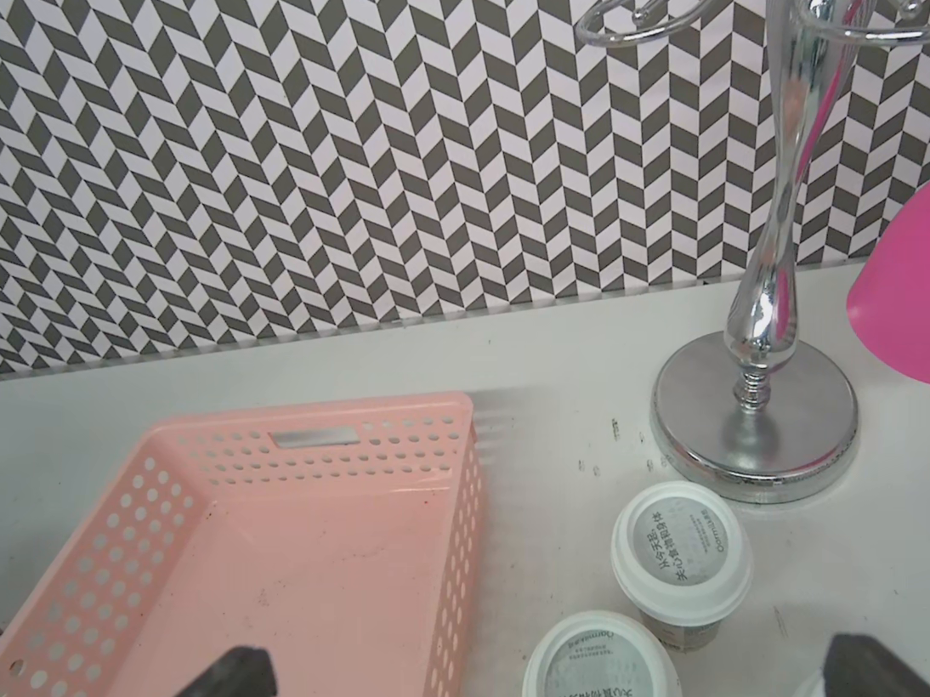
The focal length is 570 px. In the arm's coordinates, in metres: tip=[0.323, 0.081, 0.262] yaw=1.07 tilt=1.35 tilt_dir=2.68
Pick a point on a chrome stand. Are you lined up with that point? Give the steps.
Chrome stand: pixel (757, 420)
Where the gripper would land if lowered vertically: below the image
Offset right in the image ≈ 0.135 m
Offset up in the image ≈ 0.244 m
Image right, in the arm's axes = (cos(yaw), sin(yaw)) = (cos(1.07), sin(1.07)) = (0.480, 0.877)
Image up, in the arm's axes = (-sin(yaw), cos(yaw)) = (-0.877, 0.480)
Move = offset right × image right + offset up × image up = 0.135 × (0.480, 0.877) + 0.244 × (-0.877, 0.480) = (-0.149, 0.236) m
Target = tip + move = (0.323, 0.081) + (-0.149, 0.236) = (0.174, 0.317) m
Distance to move = √((-0.149)² + 0.236²) = 0.279 m
Lined up (within 0.02 m)? 0.279 ≥ 0.02, so no
